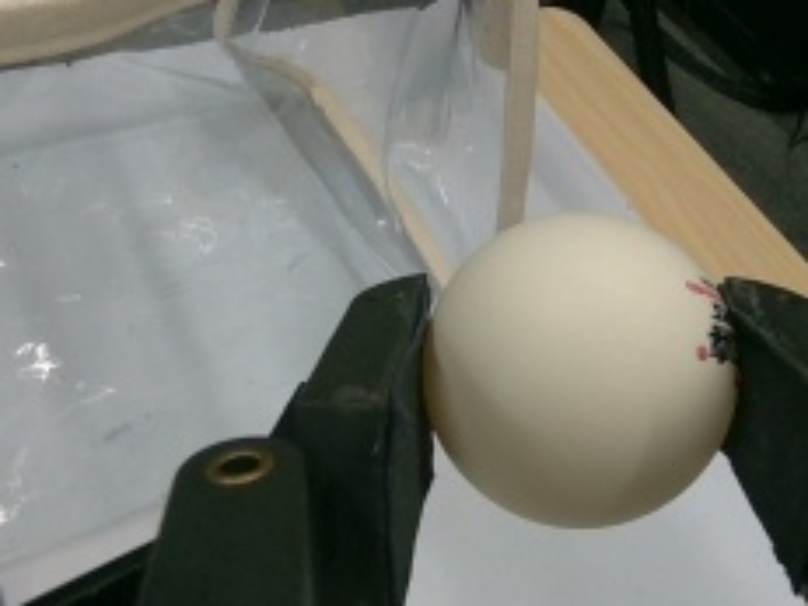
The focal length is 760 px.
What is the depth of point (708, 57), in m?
1.623
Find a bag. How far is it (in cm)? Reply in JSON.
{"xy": [110, 169], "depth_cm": 37.7}
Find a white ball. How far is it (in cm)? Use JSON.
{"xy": [578, 373], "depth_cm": 8.4}
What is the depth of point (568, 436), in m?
0.084
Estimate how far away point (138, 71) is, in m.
0.416
